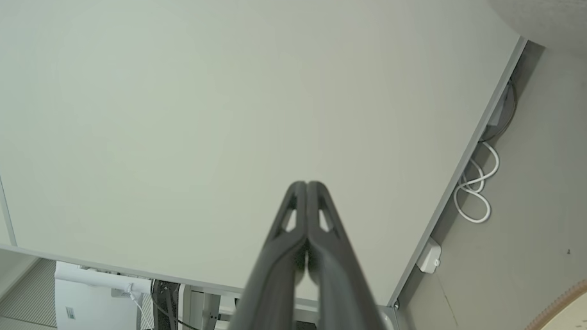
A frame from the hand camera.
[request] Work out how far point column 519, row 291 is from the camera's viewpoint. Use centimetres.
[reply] Roughly 58.5 cm from the viewpoint.
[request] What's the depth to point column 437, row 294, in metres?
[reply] Around 0.860 m.
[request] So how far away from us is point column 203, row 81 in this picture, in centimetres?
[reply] Somewhere near 69.6 cm.
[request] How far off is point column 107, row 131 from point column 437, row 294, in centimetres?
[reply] It comes to 96.5 cm.
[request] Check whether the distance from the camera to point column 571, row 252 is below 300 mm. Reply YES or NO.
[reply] NO
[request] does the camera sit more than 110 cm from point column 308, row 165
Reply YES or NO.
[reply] NO
